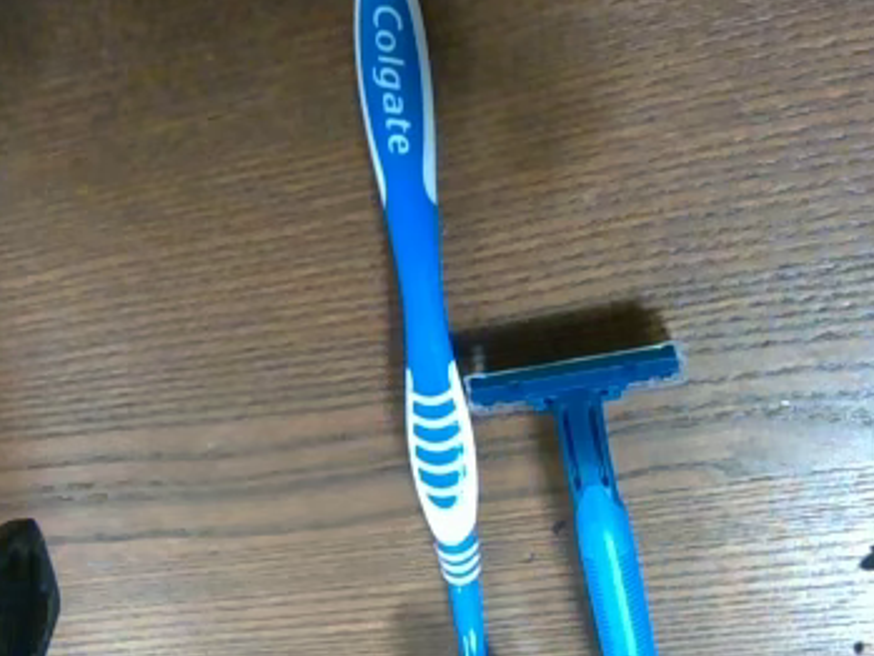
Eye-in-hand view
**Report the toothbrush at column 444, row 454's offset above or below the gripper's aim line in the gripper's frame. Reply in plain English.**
Go 1.1 inches down.

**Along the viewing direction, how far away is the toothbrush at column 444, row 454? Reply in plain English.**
Estimated at 6.3 inches.

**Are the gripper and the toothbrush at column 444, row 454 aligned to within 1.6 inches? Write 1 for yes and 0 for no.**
1

